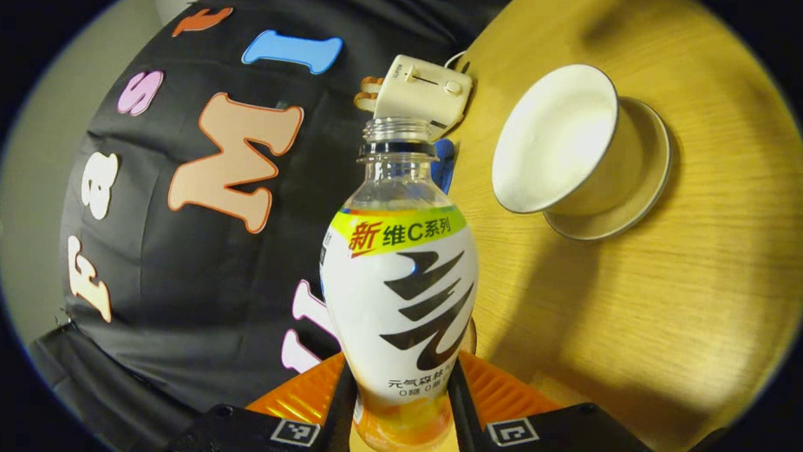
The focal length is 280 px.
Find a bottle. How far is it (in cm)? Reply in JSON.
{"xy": [398, 254], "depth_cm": 7.8}
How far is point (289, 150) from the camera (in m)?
0.692
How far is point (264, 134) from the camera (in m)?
0.666
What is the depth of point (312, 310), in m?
0.648
